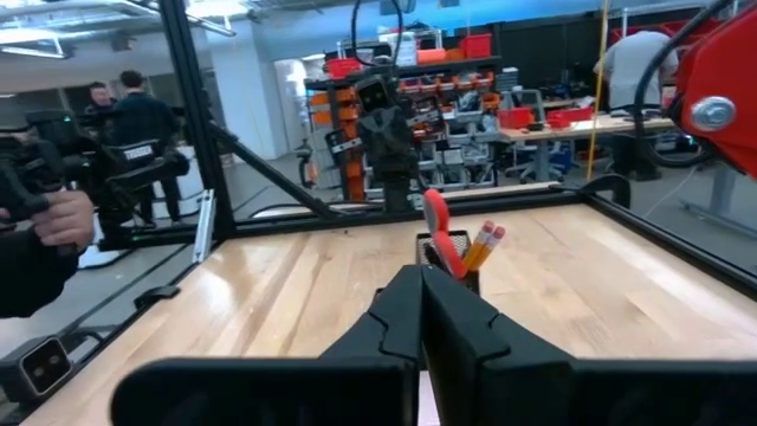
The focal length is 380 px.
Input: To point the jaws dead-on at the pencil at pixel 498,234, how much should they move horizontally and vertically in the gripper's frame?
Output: It's 7.3 cm to the right and 5.4 cm down in the gripper's frame.
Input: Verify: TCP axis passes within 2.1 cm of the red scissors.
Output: nope
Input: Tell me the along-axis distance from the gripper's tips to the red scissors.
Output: 17.3 cm along the approach axis.
